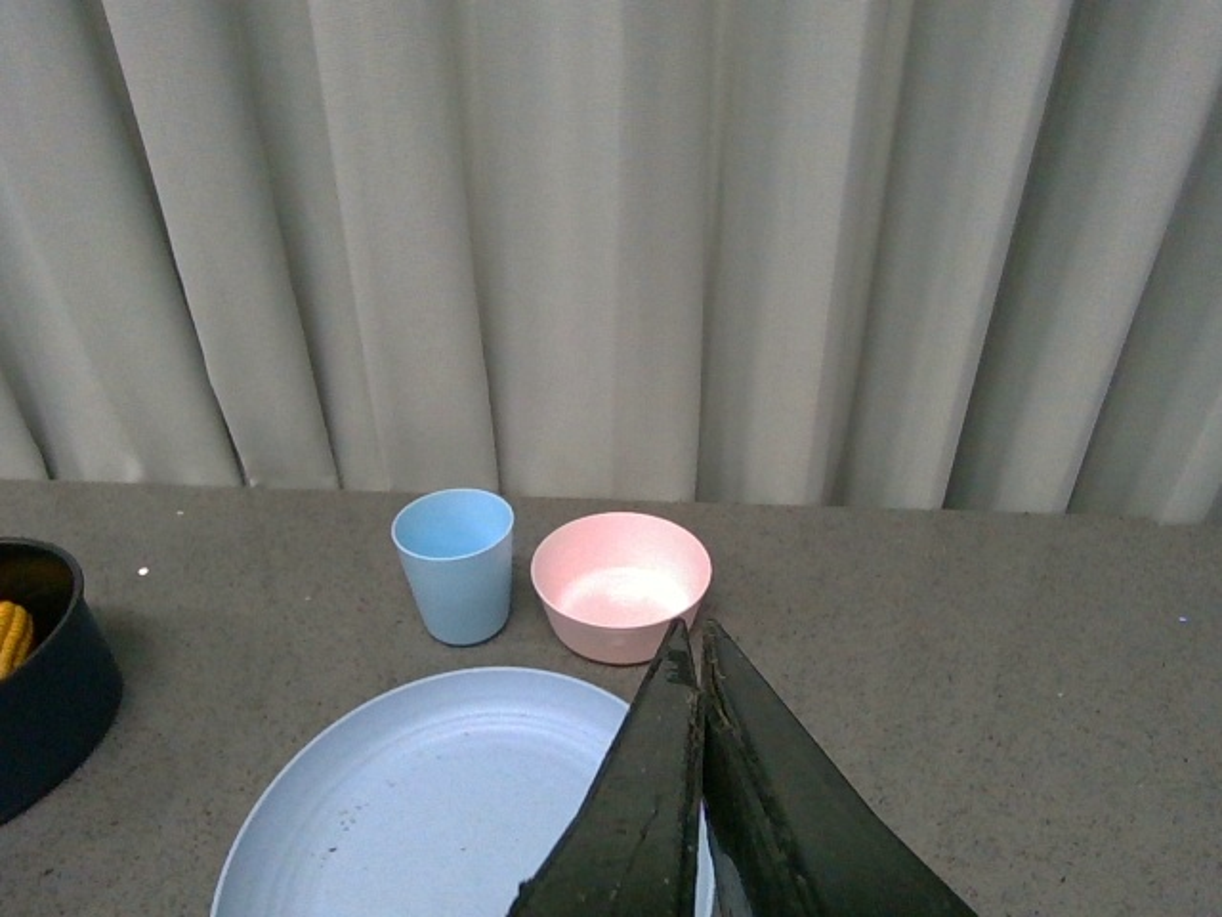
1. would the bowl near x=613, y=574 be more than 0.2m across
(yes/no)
No
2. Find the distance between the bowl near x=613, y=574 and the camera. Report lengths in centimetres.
Measured from the camera, the bowl near x=613, y=574 is 56cm away.
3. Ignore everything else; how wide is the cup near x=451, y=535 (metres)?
Measured across, the cup near x=451, y=535 comes to 0.07m.
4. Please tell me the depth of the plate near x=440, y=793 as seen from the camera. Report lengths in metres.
In camera coordinates, the plate near x=440, y=793 has a depth of 0.40m.
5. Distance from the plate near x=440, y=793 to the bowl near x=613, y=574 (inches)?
The real-world distance between the bowl near x=613, y=574 and the plate near x=440, y=793 is approximately 8in.
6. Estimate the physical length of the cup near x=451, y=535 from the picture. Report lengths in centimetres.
Measured along its longest side, the cup near x=451, y=535 is about 10cm.
